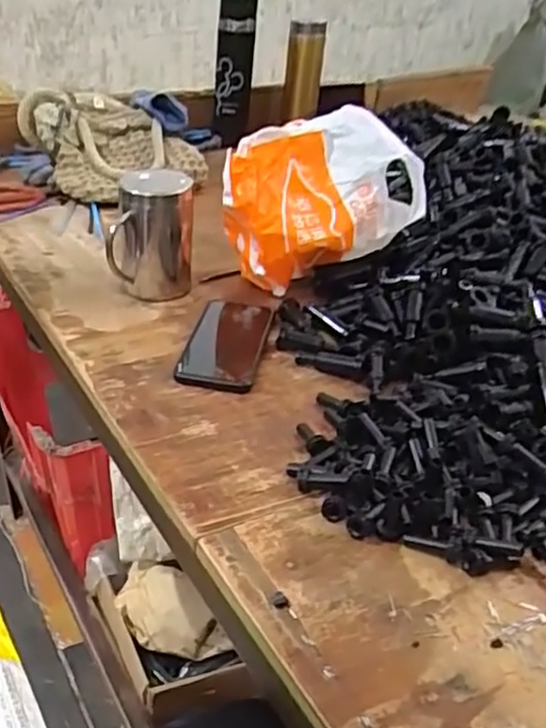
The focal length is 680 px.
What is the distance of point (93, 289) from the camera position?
0.768 metres

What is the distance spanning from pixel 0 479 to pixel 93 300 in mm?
883

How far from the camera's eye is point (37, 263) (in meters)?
0.810

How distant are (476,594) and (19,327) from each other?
92.2cm

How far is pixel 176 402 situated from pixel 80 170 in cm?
51.3

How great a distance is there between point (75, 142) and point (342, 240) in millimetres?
513

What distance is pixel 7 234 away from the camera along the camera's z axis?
0.870m

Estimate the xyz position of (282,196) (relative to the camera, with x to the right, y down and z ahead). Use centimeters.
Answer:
(0.5, -16.2, 72.2)

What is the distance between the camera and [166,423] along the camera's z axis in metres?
0.578

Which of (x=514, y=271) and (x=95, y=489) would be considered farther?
(x=95, y=489)

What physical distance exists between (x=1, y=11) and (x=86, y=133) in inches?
57.95

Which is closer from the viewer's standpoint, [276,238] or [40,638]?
[276,238]

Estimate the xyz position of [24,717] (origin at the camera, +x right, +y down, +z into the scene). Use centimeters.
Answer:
(-41.7, 59.3, 101.9)

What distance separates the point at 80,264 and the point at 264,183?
251 mm

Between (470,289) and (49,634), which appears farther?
(49,634)

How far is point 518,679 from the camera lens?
39.7cm

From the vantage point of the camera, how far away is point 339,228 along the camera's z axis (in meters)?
0.732

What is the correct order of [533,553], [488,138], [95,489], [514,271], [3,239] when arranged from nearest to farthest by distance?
[533,553]
[514,271]
[3,239]
[95,489]
[488,138]

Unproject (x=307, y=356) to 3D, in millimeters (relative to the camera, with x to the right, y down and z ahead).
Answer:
(30, -4, 675)

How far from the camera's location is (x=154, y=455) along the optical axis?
1.760 feet

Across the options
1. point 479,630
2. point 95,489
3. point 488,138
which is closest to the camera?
point 479,630

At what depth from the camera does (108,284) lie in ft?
2.550

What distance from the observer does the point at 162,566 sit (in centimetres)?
98.2
